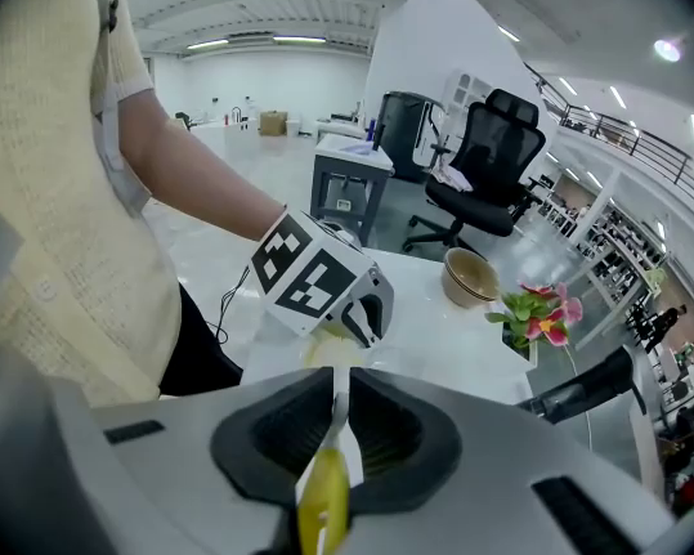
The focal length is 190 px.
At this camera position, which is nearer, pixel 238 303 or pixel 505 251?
pixel 238 303

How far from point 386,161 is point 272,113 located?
4.299 meters

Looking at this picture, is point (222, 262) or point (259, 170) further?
point (259, 170)

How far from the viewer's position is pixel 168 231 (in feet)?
4.414

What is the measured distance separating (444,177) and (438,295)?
0.939 metres

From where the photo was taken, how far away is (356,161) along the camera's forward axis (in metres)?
0.900

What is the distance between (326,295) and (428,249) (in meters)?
1.320

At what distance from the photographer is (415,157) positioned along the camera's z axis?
2.160 metres

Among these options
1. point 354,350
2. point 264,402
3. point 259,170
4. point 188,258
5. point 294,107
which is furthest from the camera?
point 294,107

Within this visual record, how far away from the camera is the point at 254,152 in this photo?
289.4 cm

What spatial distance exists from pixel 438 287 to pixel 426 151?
2.529 metres

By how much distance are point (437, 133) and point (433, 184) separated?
5.800ft

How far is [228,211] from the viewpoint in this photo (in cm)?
17.9

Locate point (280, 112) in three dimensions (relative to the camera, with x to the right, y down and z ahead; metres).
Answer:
(-1.475, -3.648, 3.386)

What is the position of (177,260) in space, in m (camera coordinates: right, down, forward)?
(-1.258, -0.120, 1.162)

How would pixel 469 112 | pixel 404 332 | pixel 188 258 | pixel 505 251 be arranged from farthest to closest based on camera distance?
pixel 505 251 > pixel 188 258 > pixel 469 112 > pixel 404 332

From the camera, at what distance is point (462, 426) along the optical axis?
0.049 meters

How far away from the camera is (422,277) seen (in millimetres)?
351

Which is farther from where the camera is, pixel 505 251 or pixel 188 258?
pixel 505 251

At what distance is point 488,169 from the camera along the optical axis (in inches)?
39.76

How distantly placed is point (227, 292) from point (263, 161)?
2502 millimetres

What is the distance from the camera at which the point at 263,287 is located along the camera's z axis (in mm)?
133

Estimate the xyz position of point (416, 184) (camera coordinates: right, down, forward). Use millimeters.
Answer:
(903, -1200, 2298)
